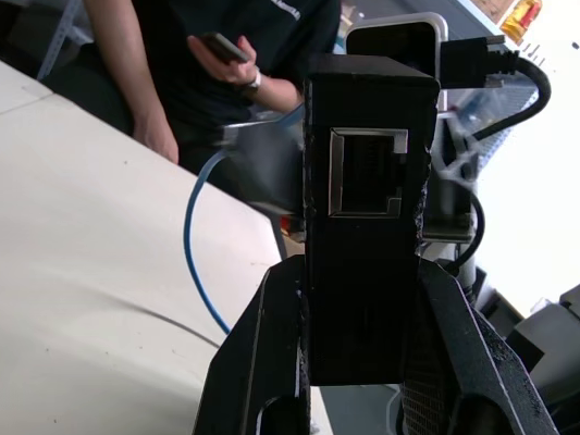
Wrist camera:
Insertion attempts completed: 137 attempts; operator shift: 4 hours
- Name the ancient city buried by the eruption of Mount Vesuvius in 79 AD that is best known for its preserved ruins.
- Pompeii
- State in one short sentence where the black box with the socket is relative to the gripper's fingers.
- The black box is between the gripper's two fingers.
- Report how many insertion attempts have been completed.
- 137 attempts
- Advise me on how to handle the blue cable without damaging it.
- Don't bend it sharply or yank it.
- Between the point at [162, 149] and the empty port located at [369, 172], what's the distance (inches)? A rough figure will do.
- approximately 33 inches
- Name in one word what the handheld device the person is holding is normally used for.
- Communication
